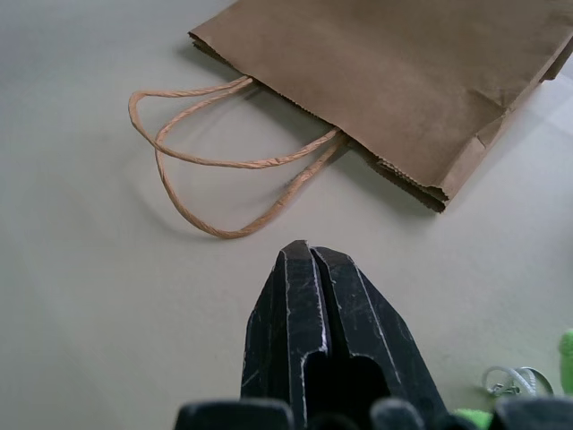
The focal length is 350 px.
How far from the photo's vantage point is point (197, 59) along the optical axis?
0.230 m

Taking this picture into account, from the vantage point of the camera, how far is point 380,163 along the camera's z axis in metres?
0.175

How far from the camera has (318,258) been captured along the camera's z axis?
81 millimetres

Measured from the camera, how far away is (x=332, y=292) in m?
0.069

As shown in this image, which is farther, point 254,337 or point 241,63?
point 241,63

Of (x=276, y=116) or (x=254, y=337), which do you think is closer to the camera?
(x=254, y=337)

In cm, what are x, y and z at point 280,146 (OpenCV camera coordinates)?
(-0.1, -3.6, 18.9)

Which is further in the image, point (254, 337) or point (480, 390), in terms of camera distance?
point (480, 390)

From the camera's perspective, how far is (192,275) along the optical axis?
159mm

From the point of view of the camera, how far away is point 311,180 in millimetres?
178

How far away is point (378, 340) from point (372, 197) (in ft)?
0.393

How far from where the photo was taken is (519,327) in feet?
0.454

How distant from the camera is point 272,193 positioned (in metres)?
0.177

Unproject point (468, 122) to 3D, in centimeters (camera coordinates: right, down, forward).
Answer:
(9.3, -4.6, 17.5)

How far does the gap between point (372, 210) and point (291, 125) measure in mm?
67

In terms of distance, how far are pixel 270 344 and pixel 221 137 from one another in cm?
15.1

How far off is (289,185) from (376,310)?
0.376ft

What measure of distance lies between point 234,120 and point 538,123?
17.7 centimetres

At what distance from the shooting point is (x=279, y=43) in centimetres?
21.8

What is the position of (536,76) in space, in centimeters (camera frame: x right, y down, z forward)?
(13.3, -7.2, 18.2)

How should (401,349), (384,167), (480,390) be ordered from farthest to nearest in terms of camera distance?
(384,167) → (480,390) → (401,349)

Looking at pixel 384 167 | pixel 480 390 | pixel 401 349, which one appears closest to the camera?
pixel 401 349
